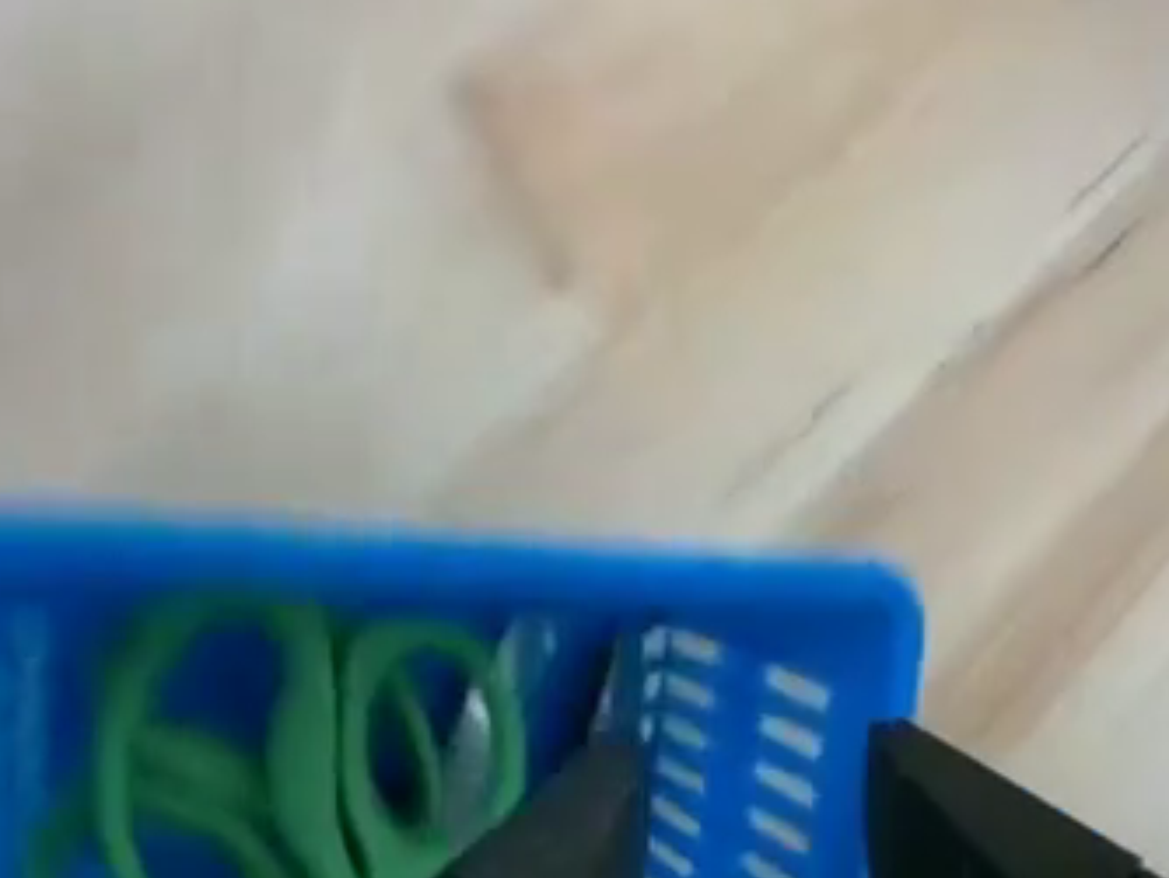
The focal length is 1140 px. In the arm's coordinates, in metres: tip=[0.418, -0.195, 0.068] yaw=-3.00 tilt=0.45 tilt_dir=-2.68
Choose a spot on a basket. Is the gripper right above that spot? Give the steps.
Basket: at (764, 645)
Going straight down, the gripper lands at: (521, 608)
Gap right in the picture: about 0.029 m
Gap up in the picture: about -0.003 m
Picture right, in the arm's axes = (cos(yaw), sin(yaw)) = (cos(-3.00), sin(-3.00)) = (-0.990, -0.141)
Picture up, in the arm's axes = (-sin(yaw), cos(yaw)) = (0.141, -0.990)
Move = gap right * picture right + gap up * picture up = 0.029 * (-0.990, -0.141) + (-0.003) * (0.141, -0.990) = (-0.029, -0.001) m
Goal = tip + move = (0.418, -0.195) + (-0.029, -0.001) = (0.389, -0.196) m
Length of the move = sqrt((-0.029)^2 + (-0.001)^2) = 0.029 m
Lined up (within 0.02 m)? 0.029 >= 0.02, so no
